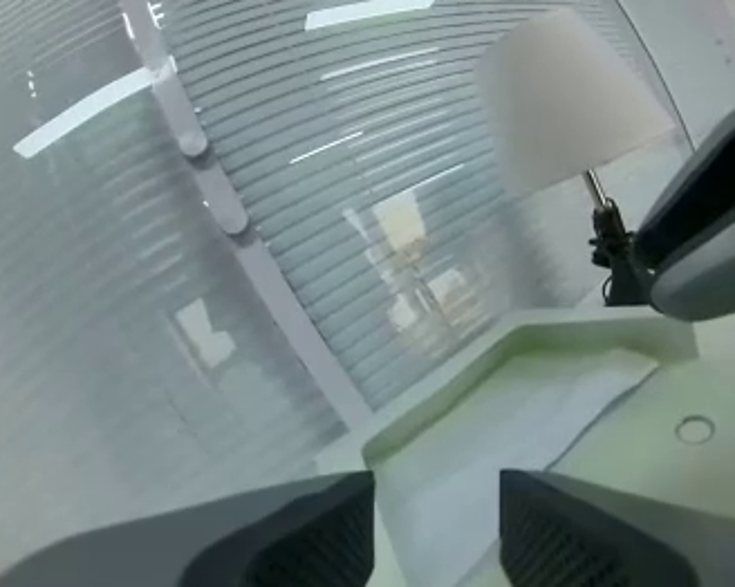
| camera depth of the paper located at 500,431 | 27 centimetres |
| camera depth of pixel 247,458 | 35 centimetres |
| which farther pixel 442,140 or pixel 731,325 | Pixel 442,140 |
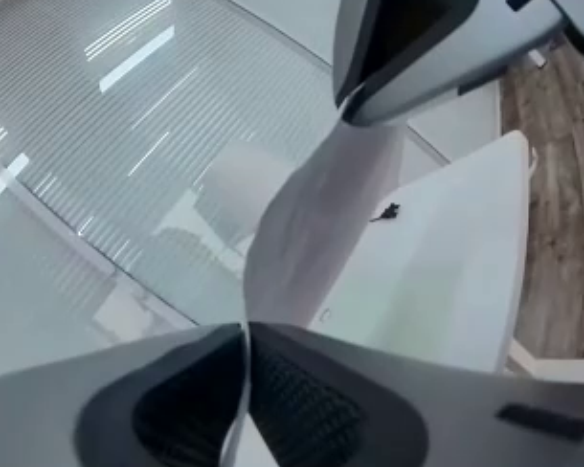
| camera depth of pixel 140,96 | 67 centimetres |
| camera depth of pixel 203,146 | 73 centimetres |
| which farther pixel 123,316 or pixel 404,278 | Pixel 123,316 |
